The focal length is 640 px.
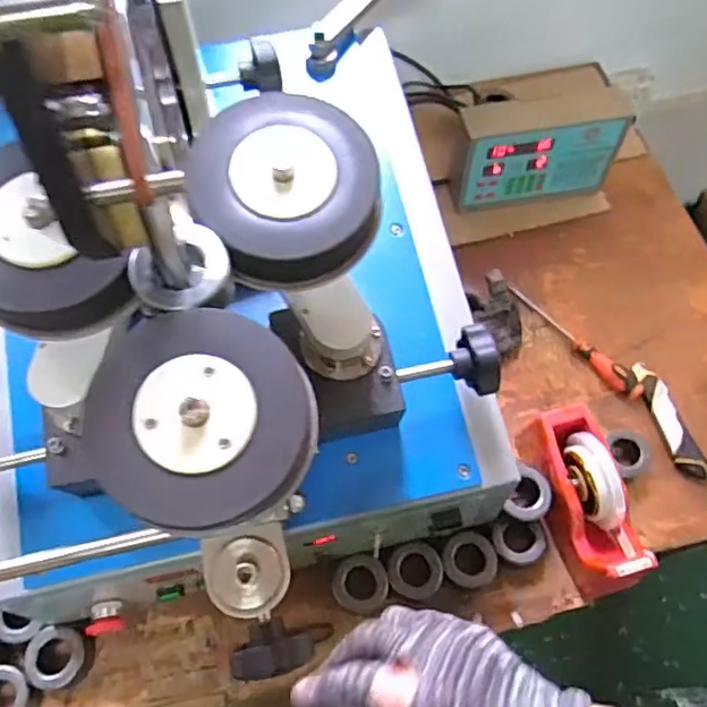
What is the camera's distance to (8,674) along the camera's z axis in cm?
67.5

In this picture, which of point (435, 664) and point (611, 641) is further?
point (611, 641)

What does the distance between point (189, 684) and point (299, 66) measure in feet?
2.32

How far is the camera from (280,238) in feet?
1.45

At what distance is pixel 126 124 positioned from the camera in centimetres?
33.5

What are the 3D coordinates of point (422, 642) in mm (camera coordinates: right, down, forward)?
(37, 158, 349)

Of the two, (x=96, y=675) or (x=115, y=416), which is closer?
(x=115, y=416)

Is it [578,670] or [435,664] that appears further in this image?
[578,670]

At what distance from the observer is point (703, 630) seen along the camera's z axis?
4.300 ft

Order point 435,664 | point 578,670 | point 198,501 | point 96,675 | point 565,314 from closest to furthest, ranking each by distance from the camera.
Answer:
1. point 435,664
2. point 198,501
3. point 96,675
4. point 565,314
5. point 578,670

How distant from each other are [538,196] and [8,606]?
2.827ft

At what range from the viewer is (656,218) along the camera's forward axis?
950 mm

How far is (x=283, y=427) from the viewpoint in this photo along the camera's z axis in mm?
383

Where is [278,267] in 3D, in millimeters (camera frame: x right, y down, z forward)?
(-54, -62, 463)

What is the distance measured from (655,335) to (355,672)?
28.05 inches

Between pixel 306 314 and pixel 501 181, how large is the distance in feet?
1.71

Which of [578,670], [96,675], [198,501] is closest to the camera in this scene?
[198,501]

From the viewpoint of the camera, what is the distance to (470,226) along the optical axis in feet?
3.09

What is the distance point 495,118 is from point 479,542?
0.55 metres

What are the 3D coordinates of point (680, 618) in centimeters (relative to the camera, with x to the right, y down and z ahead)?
(66.7, 54.0, 130.8)

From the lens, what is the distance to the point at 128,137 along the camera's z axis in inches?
13.20

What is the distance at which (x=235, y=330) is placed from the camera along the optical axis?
39.3 centimetres

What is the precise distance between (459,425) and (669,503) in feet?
1.12
